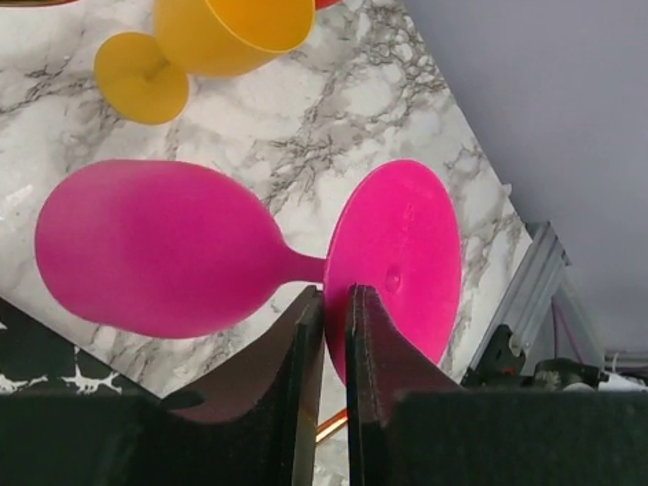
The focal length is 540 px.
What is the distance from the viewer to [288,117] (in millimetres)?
523

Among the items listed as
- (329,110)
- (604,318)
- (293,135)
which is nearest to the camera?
(293,135)

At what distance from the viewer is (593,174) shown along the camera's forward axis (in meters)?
0.704

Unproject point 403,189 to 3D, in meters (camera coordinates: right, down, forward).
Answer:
(0.025, -0.017, 0.168)

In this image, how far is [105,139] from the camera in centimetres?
41.1

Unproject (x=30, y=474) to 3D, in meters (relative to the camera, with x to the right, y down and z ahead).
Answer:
(-0.017, 0.013, 0.032)

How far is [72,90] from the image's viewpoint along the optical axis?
1.312ft

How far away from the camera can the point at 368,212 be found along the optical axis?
156 millimetres

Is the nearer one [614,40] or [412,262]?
[412,262]

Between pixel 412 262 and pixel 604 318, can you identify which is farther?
pixel 604 318

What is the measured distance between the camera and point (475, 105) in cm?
74.2

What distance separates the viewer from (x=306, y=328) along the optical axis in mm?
108

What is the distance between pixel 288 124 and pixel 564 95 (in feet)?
1.217

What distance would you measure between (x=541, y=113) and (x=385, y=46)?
0.232 meters

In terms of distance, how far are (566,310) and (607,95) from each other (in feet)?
1.136

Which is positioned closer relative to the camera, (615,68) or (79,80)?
(79,80)

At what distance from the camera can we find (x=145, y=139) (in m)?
0.431

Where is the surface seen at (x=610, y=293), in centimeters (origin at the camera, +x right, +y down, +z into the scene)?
(45.4, 8.1, 82.5)

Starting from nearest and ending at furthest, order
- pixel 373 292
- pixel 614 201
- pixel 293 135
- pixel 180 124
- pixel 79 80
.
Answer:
pixel 373 292 < pixel 79 80 < pixel 180 124 < pixel 293 135 < pixel 614 201

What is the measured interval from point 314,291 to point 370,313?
2.7cm

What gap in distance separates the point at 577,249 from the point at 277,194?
1.750 ft

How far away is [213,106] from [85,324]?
0.678 feet

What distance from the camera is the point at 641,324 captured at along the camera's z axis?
82.7 centimetres
